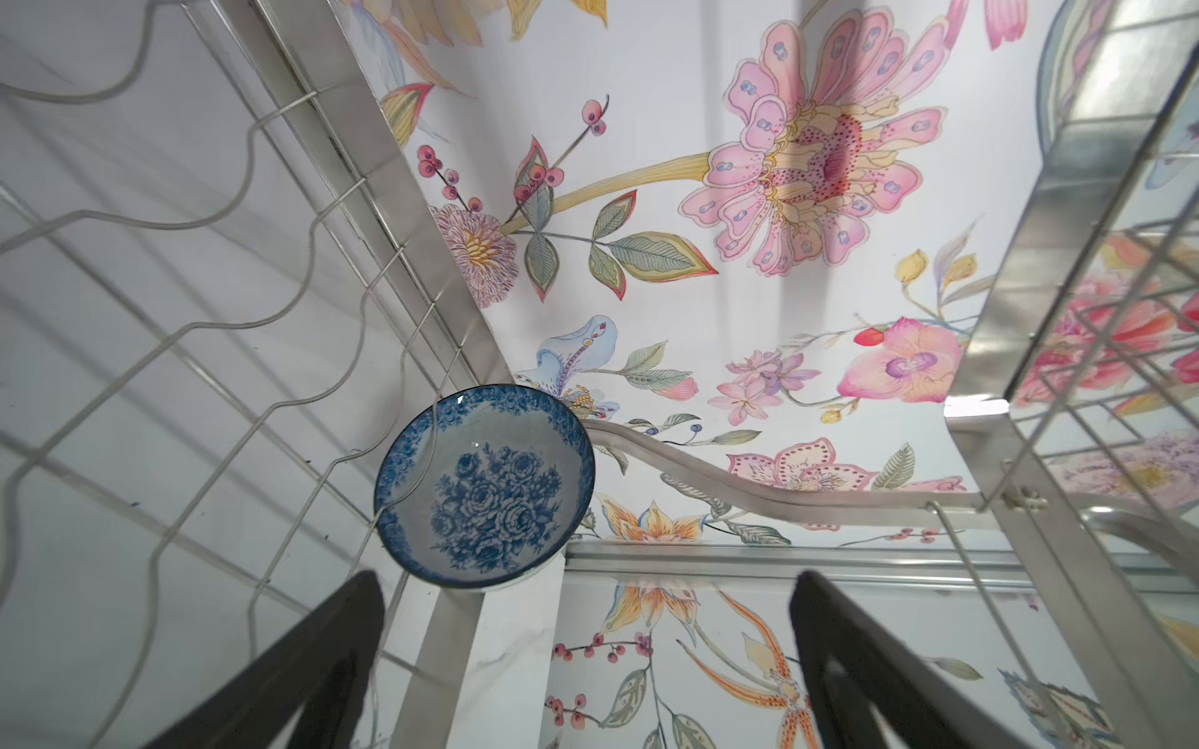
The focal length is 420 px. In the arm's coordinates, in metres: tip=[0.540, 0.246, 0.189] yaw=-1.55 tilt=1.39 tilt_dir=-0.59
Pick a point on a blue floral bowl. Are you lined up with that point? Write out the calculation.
Blue floral bowl: at (483, 486)
Spot straight below the gripper: (98, 591)
Error right in the image ≈ 0.144 m
Error up in the image ≈ 0.054 m
Image right, in the arm's axes = (cos(yaw), sin(yaw)) = (cos(-1.55), sin(-1.55)) = (0.021, -1.000)
Image up, in the arm's axes = (-sin(yaw), cos(yaw)) = (1.000, 0.021)
Move = error right × image right + error up × image up = 0.144 × (0.021, -1.000) + 0.054 × (1.000, 0.021) = (0.057, -0.143) m
New position = tip + move = (0.540, 0.246) + (0.057, -0.143) = (0.597, 0.103) m
Length of the move = √(0.057² + (-0.143)²) = 0.154 m
Lined up (within 0.02 m)? 0.154 ≥ 0.02, so no
